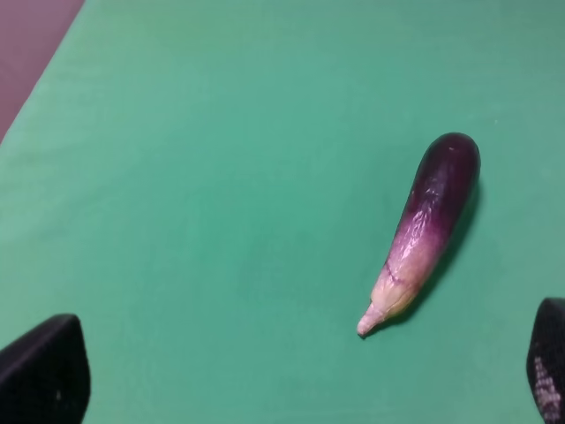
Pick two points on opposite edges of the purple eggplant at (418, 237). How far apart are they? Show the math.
True size ~ 3.4 cm
Edges: (397, 229), (445, 249)
Size in pixels = sqrt((445 - 397)**2 + (249 - 229)**2) = 52 px
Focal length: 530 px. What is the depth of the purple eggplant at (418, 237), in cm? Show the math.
Depth = focal length * true size / size in pixels = 530 * 3.4 / 52 = 34.7 cm
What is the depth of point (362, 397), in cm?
33.1
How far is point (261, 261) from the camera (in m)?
0.373
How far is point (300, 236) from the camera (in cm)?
38.6
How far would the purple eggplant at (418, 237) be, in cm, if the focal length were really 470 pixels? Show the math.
Depth = focal length * true size / size in pixels = 470 * 3.4 / 52 = 30.7 cm
